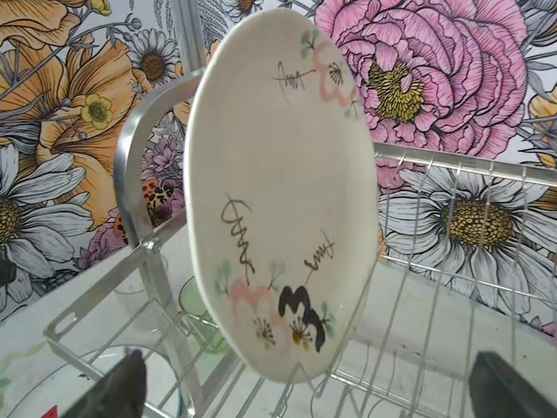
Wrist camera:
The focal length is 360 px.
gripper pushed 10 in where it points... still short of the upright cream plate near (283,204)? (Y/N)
N.

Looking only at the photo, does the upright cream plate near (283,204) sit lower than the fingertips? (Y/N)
N.

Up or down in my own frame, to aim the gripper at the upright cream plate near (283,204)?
Down.

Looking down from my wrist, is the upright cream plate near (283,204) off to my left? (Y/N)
Y.

